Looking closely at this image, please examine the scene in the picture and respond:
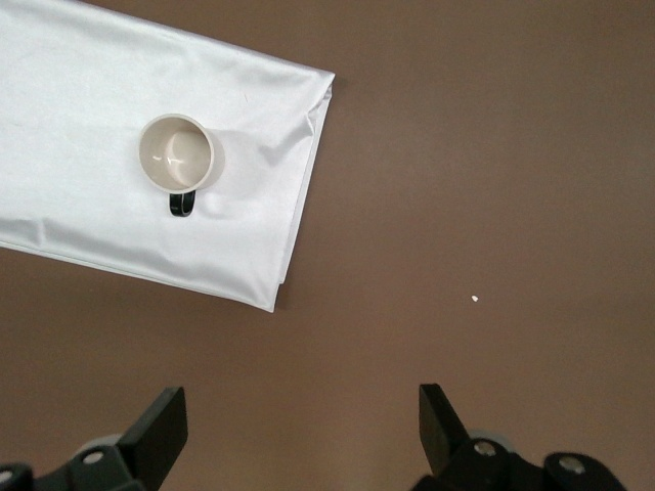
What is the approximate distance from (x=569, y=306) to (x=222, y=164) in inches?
22.16

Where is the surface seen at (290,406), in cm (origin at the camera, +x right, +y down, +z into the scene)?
(-6.2, 25.0, 61.7)

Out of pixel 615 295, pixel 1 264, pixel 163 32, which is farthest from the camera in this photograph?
pixel 615 295

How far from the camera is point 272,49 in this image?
0.54 m

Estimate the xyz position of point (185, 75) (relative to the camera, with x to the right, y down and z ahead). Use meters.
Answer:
(-0.199, -0.237, 0.542)

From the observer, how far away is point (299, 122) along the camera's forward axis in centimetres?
54.8

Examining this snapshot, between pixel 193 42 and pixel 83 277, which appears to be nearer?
pixel 193 42

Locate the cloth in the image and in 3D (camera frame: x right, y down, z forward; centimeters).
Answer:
(83,134), at (-34.5, -15.8, 55.0)

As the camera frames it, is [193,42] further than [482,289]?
No

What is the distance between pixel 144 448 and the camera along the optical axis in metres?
0.12

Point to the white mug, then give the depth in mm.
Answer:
[176,153], 558 mm

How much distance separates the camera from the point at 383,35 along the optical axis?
0.55 metres

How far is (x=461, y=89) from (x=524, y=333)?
1.251 ft

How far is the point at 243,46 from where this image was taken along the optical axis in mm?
541

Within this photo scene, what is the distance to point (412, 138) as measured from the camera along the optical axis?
1.859 ft

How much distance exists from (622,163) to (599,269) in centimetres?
16.2

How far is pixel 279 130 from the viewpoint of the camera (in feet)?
1.81

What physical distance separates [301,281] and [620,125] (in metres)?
0.52

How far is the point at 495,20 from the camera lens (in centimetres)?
54.8
